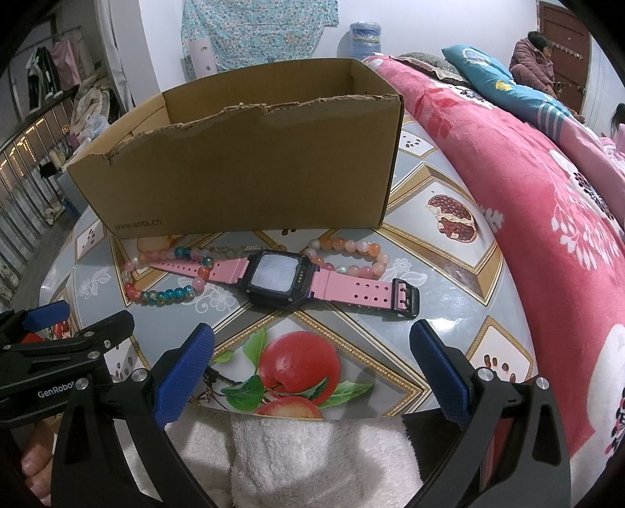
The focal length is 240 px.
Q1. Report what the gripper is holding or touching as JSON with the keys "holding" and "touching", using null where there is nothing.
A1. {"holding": null, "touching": null}

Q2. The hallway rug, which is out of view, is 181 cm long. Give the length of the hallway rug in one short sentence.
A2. The hallway rug is 181 cm long.

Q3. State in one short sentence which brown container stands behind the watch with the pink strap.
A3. A cardboard box stands behind the watch.

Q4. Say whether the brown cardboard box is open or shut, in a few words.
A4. It is open.

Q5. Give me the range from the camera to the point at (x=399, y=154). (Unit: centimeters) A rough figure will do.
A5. 27 cm

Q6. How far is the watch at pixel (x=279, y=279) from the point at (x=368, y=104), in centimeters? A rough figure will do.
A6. 12 cm

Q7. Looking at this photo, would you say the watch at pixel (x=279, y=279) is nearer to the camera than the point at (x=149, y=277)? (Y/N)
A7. Y

